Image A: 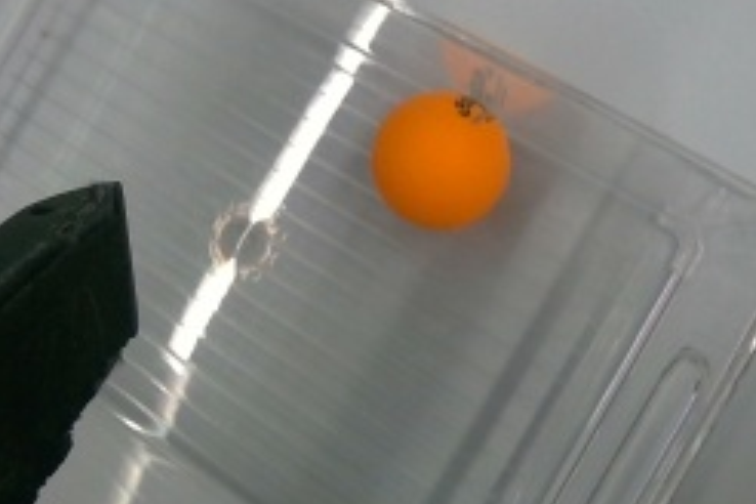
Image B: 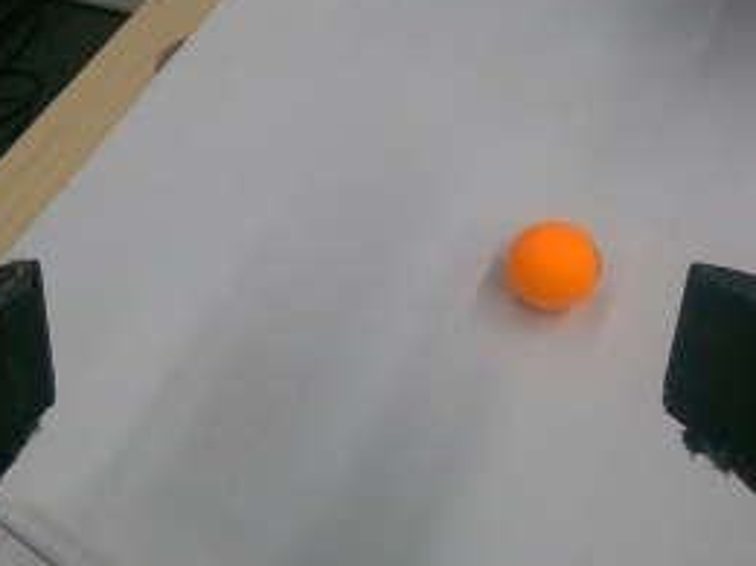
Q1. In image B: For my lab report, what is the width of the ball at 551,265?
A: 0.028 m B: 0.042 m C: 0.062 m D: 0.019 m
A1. B

